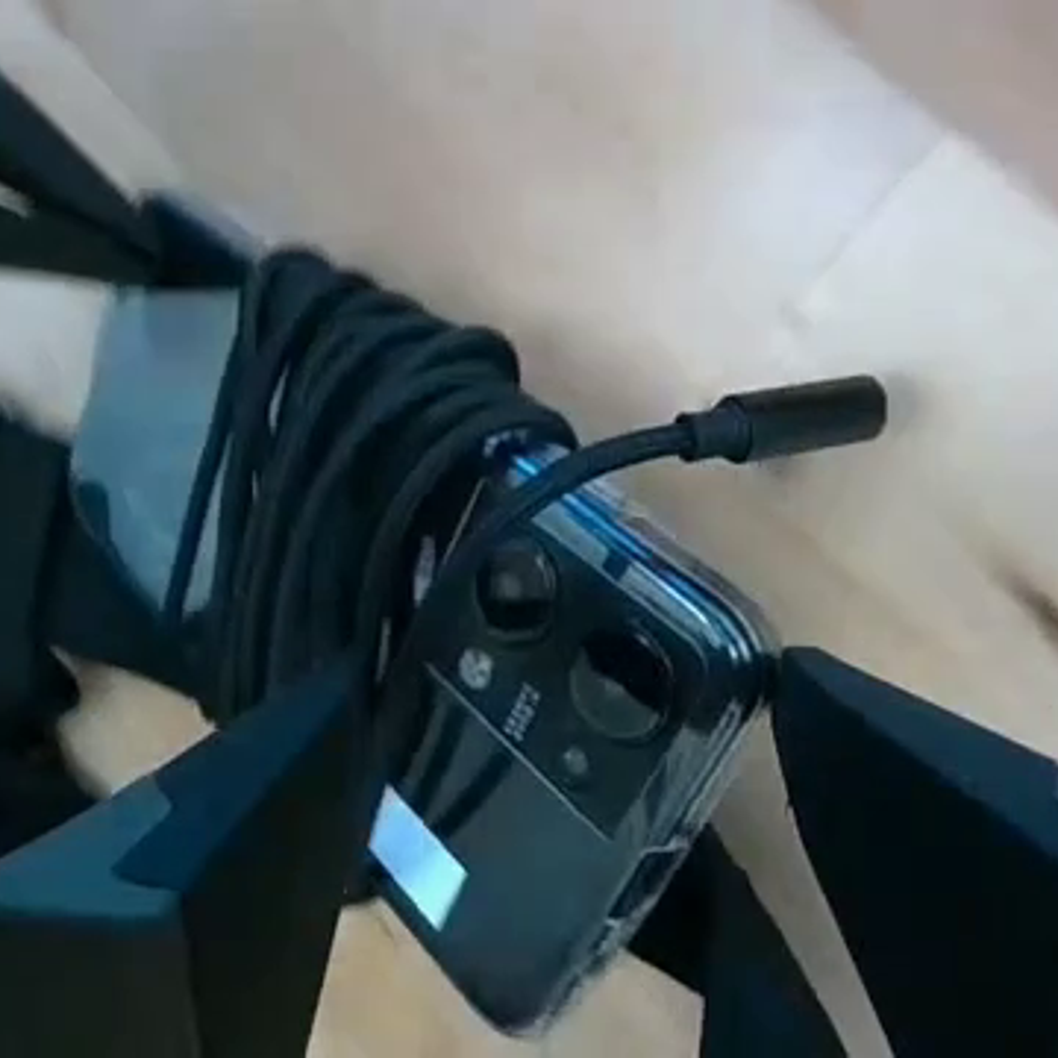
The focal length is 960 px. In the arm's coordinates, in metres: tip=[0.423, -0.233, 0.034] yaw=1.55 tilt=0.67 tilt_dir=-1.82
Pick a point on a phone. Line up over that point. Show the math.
Phone: at (574, 721)
Spot straight below the gripper: (603, 682)
Offset right in the image ≈ -0.004 m
Offset up in the image ≈ -0.005 m
Image right, in the arm's axes = (cos(yaw), sin(yaw)) = (cos(1.55), sin(1.55)) = (0.021, 1.000)
Image up, in the arm's axes = (-sin(yaw), cos(yaw)) = (-1.000, 0.021)
Move = offset right × image right + offset up × image up = -0.004 × (0.021, 1.000) + (-0.005) × (-1.000, 0.021) = (0.005, -0.004) m
New position = tip + move = (0.423, -0.233) + (0.005, -0.004) = (0.428, -0.237) m
Length of the move = √(0.005² + (-0.004)²) = 0.006 m
Already lined up (within 0.02 m)? 0.006 < 0.02, so yes
